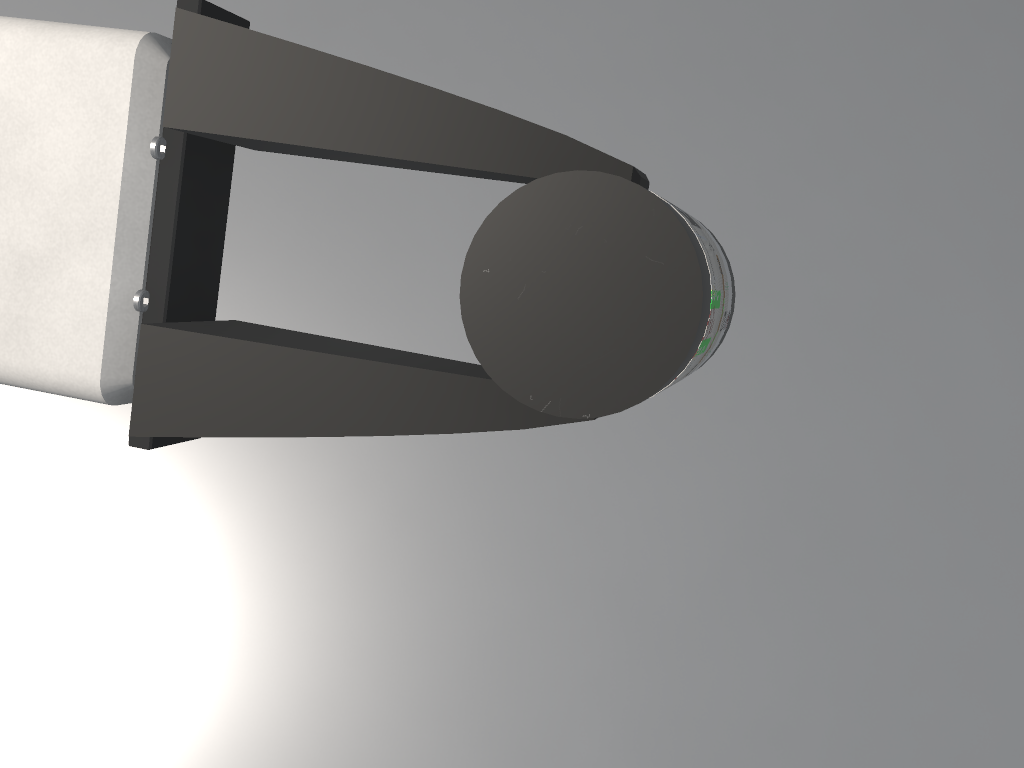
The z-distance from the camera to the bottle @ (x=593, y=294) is 20 cm.
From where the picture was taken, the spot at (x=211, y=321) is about 29 cm away.
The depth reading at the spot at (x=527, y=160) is 24 cm.
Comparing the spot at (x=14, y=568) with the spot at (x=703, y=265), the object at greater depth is the spot at (x=14, y=568).
